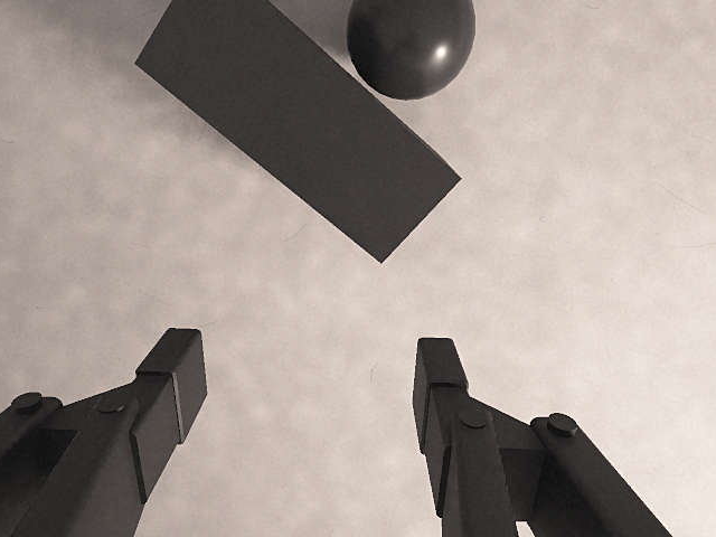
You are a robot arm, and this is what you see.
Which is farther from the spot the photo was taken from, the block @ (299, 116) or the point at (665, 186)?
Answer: the point at (665, 186)
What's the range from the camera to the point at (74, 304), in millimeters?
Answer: ~209 millimeters
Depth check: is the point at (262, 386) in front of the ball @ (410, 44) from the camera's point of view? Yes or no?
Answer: no
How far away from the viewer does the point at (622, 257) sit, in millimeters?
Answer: ~196 millimeters
